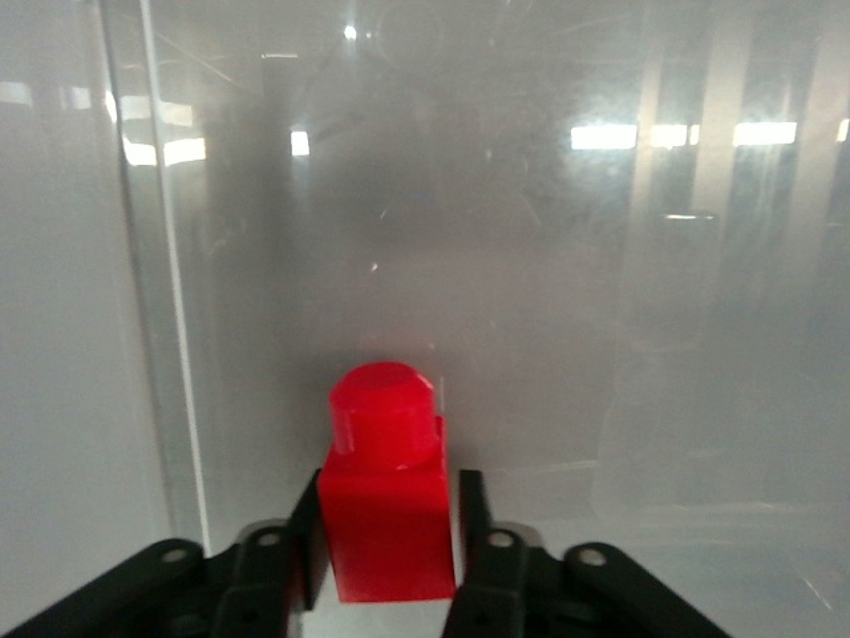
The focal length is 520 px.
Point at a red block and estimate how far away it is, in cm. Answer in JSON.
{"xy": [383, 412], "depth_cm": 11.8}
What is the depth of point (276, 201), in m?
0.134
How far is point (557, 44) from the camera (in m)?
0.123
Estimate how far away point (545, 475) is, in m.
0.154
